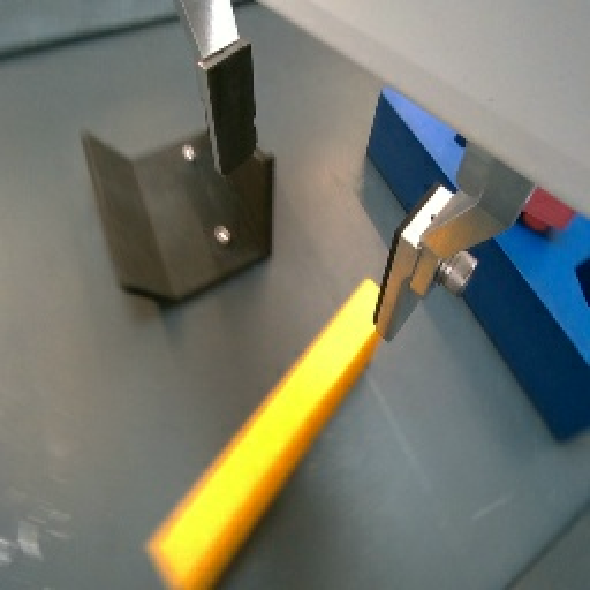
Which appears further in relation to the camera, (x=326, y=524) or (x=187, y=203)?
(x=187, y=203)

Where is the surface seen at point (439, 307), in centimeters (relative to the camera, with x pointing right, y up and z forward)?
(11.3, -0.7, 26.9)

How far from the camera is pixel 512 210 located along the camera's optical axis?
0.09m

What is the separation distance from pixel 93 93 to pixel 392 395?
34.7 cm

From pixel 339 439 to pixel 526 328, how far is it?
0.13 metres

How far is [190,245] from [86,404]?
0.11m

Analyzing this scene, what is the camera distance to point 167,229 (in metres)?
0.28

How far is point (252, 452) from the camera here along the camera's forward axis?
0.17 m

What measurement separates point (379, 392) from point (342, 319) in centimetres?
6.3

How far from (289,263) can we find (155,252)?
9.9cm

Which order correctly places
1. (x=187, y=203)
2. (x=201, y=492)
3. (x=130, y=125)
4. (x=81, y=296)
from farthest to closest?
(x=130, y=125), (x=187, y=203), (x=81, y=296), (x=201, y=492)

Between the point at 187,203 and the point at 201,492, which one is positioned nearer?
the point at 201,492

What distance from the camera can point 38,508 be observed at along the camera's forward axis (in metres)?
0.20

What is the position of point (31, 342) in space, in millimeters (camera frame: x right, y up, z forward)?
(-173, -24, 239)

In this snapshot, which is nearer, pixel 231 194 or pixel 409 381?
pixel 409 381

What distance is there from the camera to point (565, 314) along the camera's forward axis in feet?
0.69

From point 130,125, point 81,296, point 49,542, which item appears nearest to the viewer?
point 49,542

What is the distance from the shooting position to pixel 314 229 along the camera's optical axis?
0.29 meters

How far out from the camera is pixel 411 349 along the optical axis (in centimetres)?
25.3

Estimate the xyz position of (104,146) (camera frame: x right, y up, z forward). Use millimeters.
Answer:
(-146, 89, 284)

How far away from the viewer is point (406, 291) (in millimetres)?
129

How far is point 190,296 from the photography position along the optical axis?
257 mm

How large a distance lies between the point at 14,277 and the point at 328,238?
0.771 feet
